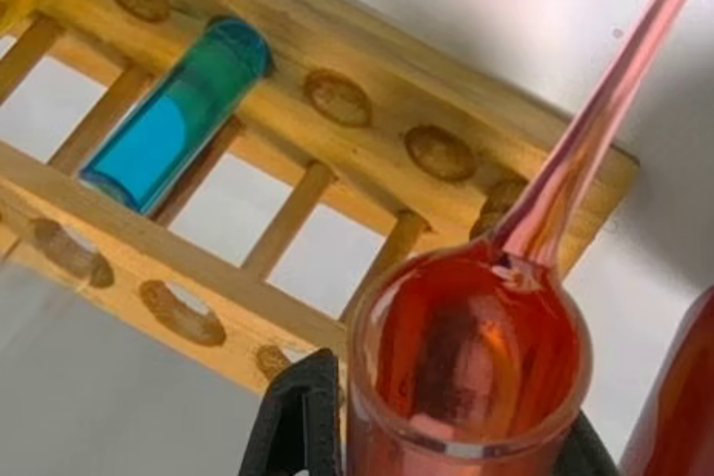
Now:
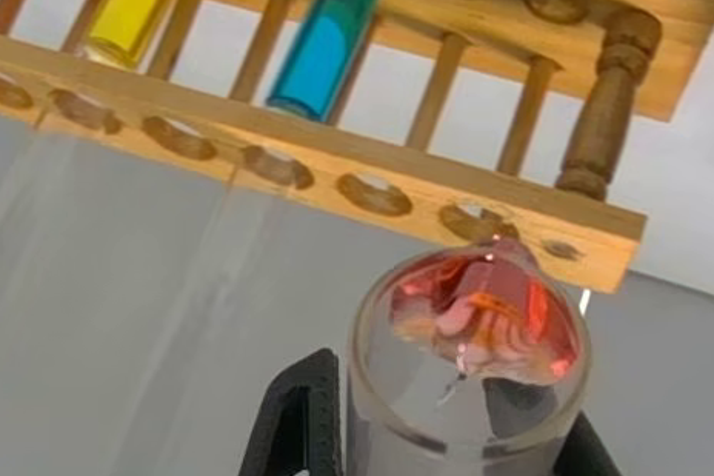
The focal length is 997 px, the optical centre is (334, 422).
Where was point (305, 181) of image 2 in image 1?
[103, 278]
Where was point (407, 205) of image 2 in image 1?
[220, 335]
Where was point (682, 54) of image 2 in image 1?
[565, 244]
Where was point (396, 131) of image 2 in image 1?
[232, 252]
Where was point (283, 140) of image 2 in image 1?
[85, 221]
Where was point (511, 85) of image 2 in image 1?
[372, 236]
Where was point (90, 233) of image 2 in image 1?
out of view
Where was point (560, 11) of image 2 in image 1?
[443, 165]
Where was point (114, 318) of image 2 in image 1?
out of view
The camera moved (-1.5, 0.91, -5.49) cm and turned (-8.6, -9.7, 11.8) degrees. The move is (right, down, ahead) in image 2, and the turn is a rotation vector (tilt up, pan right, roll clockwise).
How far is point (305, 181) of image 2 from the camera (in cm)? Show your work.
Match in image 1: (103, 278)
Lens distortion: small
Without the rotation = (103, 278) rotated by (8.6, 9.7, -11.8) degrees = (231, 161)
Parallax in x = 231 − 305 = -74 px
Pixels from centre = 231 − 334 = -103 px
Depth = (focal length × move right − pixels from centre × move ahead) ÷ parallax = (997 × (-1.5) − (-103) × (-5.49)) ÷ (-74) = (-1495.5 − 565.47) ÷ (-74) = -2060.97 ÷ (-74) = 27.9 cm
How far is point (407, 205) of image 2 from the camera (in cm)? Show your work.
Match in image 1: (220, 335)
Lens distortion: small
Without the rotation = (220, 335) rotated by (8.6, 9.7, -11.8) degrees = (357, 191)
Parallax in x = 357 − 407 = -50 px
Pixels from centre = 357 − 334 = 23 px
Depth = (focal length × move right − pixels from centre × move ahead) ÷ parallax = (997 × (-1.5) − 23 × (-5.49)) ÷ (-50) = (-1495.5 − (-126.27)) ÷ (-50) = -1369.23 ÷ (-50) = 27.4 cm
